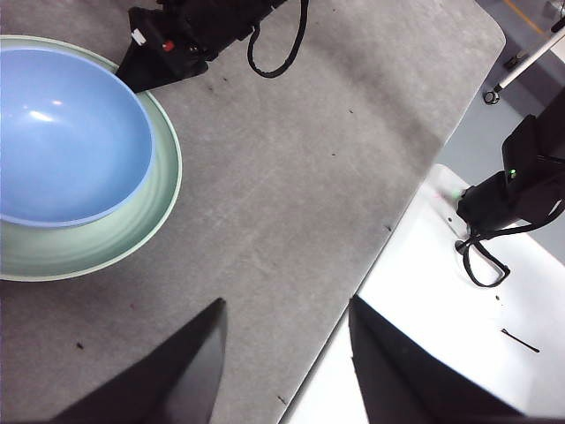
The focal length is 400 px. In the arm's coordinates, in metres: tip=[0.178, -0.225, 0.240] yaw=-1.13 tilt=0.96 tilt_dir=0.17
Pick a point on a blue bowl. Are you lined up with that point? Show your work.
Blue bowl: at (77, 141)
Spot straight below the gripper: (186, 397)
Error right in the picture ≈ -0.117 m
Error up in the picture ≈ 0.181 m
Picture right, in the arm's axes = (cos(yaw), sin(yaw)) = (cos(-1.13), sin(-1.13)) = (0.427, -0.904)
Picture up, in the arm's axes = (-sin(yaw), cos(yaw)) = (0.904, 0.427)
Move = error right × picture right + error up × picture up = -0.117 × (0.427, -0.904) + 0.181 × (0.904, 0.427) = (0.114, 0.183) m
Target = tip + move = (0.178, -0.225) + (0.114, 0.183) = (0.292, -0.042) m
Length of the move = √(0.114² + 0.183²) = 0.216 m
Lined up (within 0.02 m)? 0.216 ≥ 0.02, so no
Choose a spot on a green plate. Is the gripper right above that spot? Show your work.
Green plate: at (36, 253)
Spot straight below the gripper: (186, 397)
Error right in the picture ≈ -0.117 m
Error up in the picture ≈ 0.081 m
Picture right, in the arm's axes = (cos(yaw), sin(yaw)) = (cos(-1.13), sin(-1.13)) = (0.427, -0.904)
Picture up, in the arm's axes = (-sin(yaw), cos(yaw)) = (0.904, 0.427)
Move = error right × picture right + error up × picture up = -0.117 × (0.427, -0.904) + 0.081 × (0.904, 0.427) = (0.023, 0.140) m
Target = tip + move = (0.178, -0.225) + (0.023, 0.140) = (0.201, -0.085) m
Length of the move = √(0.023² + 0.140²) = 0.142 m
Lined up (within 0.02 m)? 0.142 ≥ 0.02, so no
